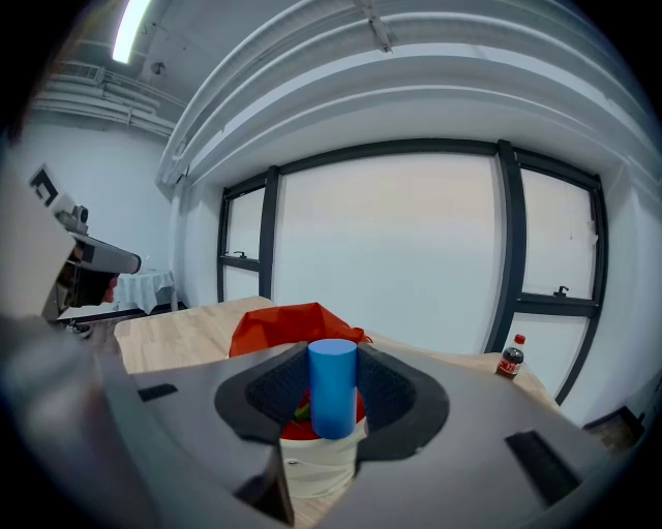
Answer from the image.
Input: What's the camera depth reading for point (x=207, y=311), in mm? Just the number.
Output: 621
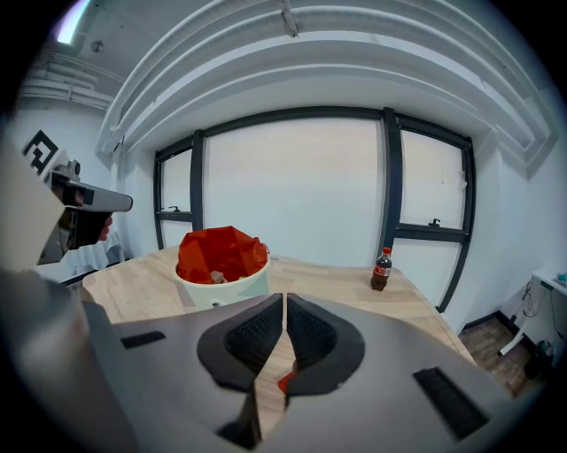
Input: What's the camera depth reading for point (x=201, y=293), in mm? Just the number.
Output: 147
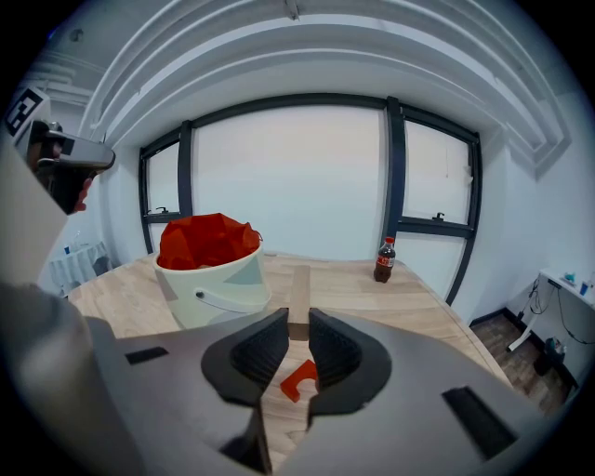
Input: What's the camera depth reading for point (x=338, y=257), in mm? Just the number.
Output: 1050
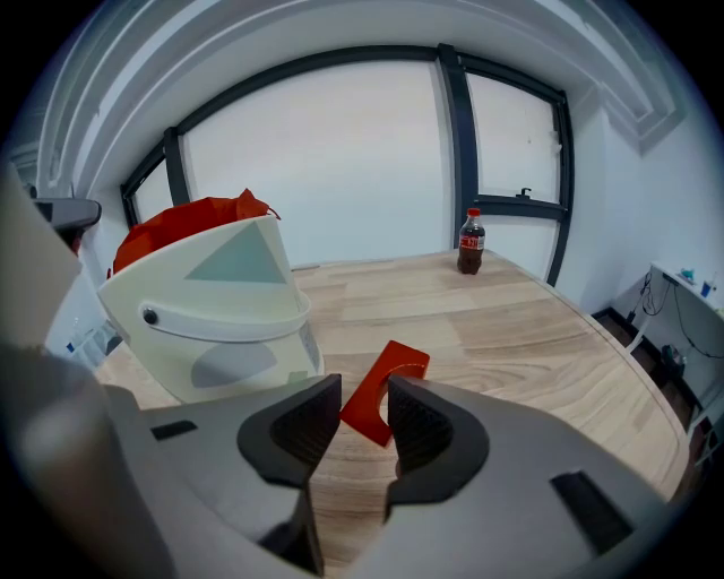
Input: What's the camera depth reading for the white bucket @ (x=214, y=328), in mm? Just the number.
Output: 80
